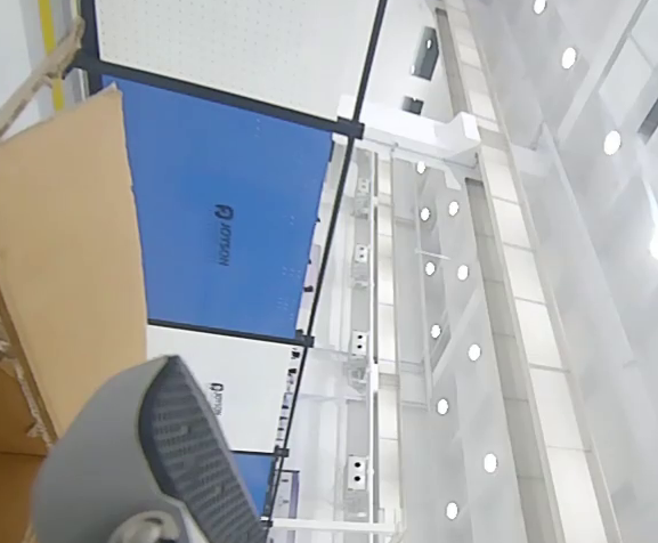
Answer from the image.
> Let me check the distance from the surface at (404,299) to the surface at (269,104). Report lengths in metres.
6.43 m
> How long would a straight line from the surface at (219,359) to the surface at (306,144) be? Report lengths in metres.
1.61 m
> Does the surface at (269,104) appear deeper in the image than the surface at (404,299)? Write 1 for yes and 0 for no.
0
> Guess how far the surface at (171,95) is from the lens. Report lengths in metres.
2.51 m
